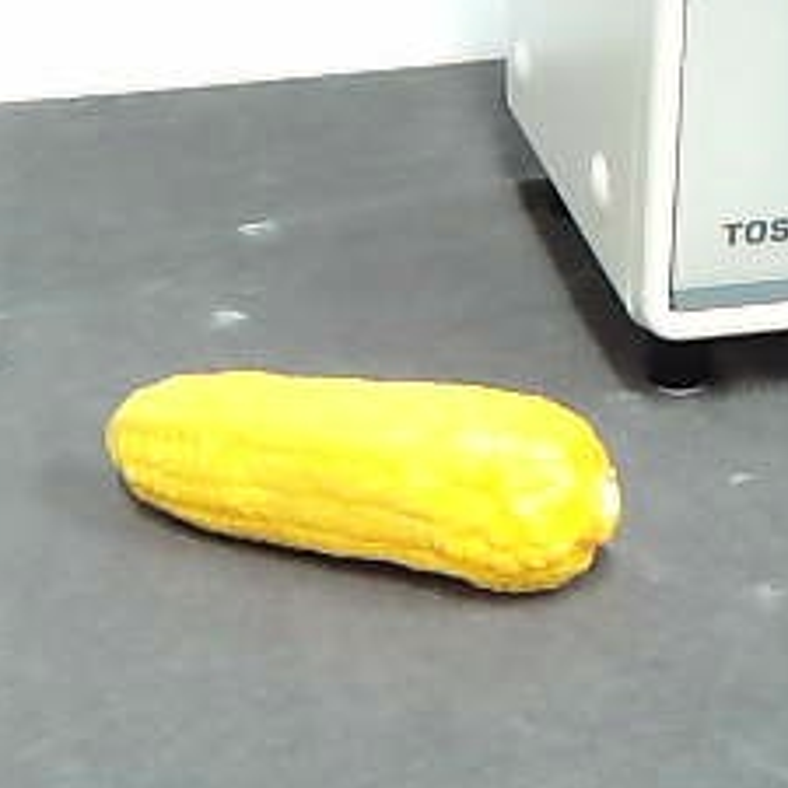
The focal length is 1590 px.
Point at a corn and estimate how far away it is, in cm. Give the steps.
Location: (485, 485)
Endpoints: (344, 555), (380, 383)
Apparent span = sqrt((380 - 344)**2 + (555 - 383)**2) = 176 px
True span ~ 4.1 cm
Depth = focal length * true span / apparent span = 1590 * 4.1 / 176 = 37.0 cm
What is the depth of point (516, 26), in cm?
56.0
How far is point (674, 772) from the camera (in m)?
0.317
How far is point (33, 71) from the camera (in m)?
0.713
